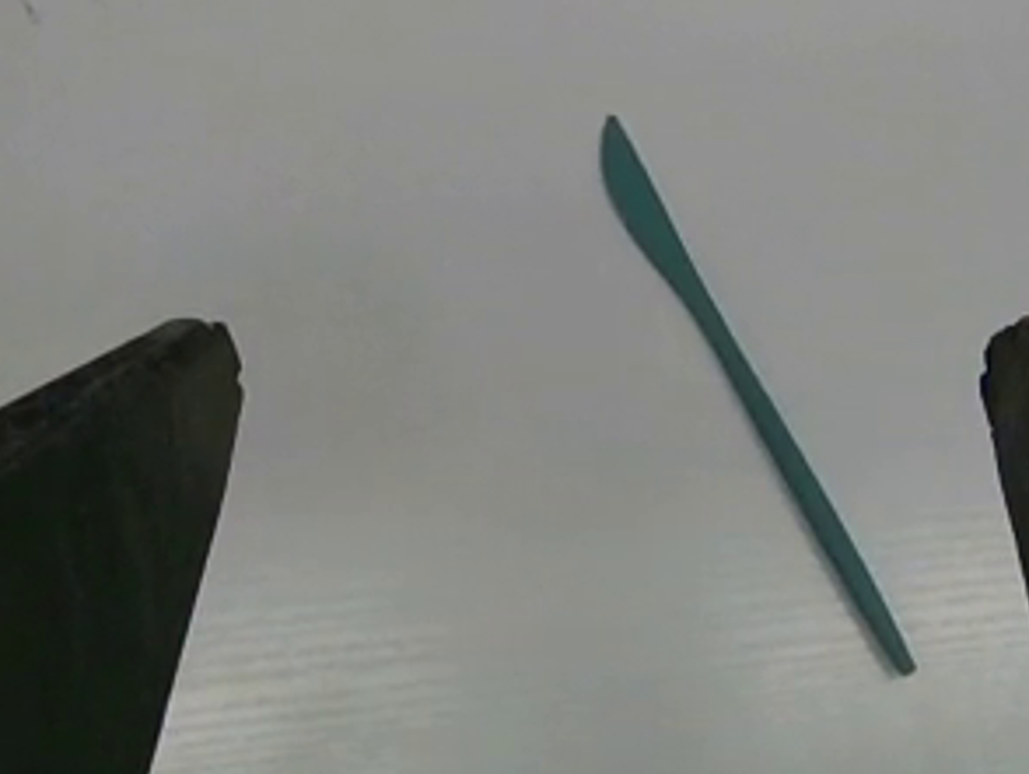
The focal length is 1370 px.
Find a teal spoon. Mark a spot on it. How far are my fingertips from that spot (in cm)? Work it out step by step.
Where the fingertips would meet: at (610, 337), depth ~ 14.9 cm
Teal spoon: at (628, 176), depth ~ 43.1 cm
Forward = object depth - fingertip depth = 43.1 - 14.9 = 28.2 cm
Right of the fingertips ~ -0.5 cm
Down from the fingertips ~ -2.0 cm
Total distance = sqrt(forward**2 + right**2 + down**2) = sqrt(28.2**2 + (-0.5)**2 + (-2.0)**2) = 28.3 cm
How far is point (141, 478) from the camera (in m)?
0.123
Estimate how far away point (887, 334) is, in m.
0.427
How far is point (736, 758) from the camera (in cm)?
36.8
